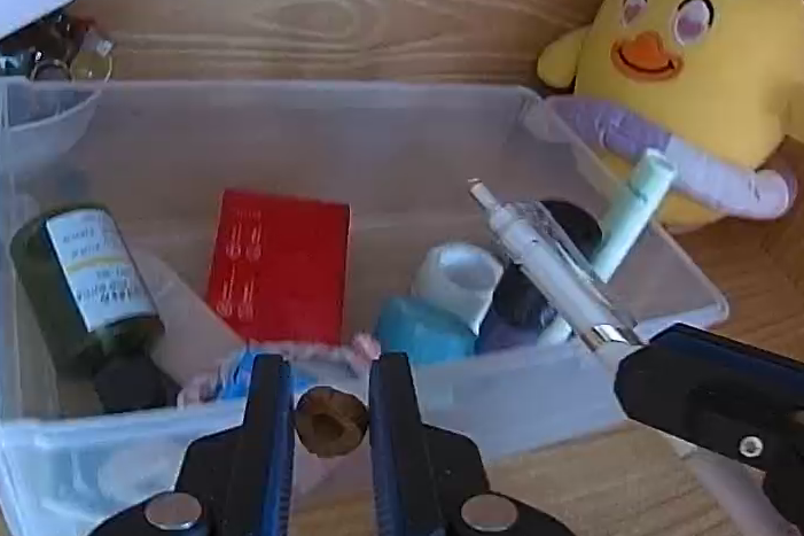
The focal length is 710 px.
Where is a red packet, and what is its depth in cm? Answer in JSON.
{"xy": [280, 251], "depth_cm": 28.8}
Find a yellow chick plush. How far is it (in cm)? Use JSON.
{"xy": [694, 55], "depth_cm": 34.1}
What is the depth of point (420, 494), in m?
0.082
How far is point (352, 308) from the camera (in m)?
0.307
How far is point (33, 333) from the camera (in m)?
0.226
